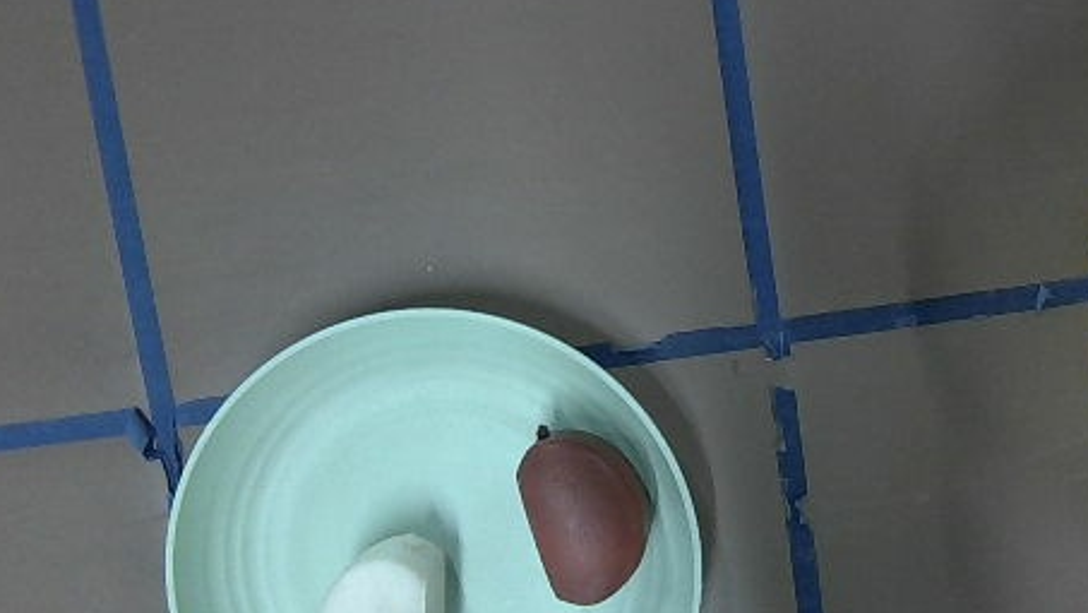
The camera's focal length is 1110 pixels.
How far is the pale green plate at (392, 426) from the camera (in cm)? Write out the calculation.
Physical span: about 20.0 cm
Opposite edges: (169, 531), (698, 597)
Apparent span = sqrt((698 - 169)^2 + (597 - 531)^2) = 533 px
Depth = focal length * physical span / apparent span = 1110 * 20.0 / 533 = 41.7 cm
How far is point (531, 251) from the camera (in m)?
0.436
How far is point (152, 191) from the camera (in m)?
0.433
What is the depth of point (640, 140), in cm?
43.2
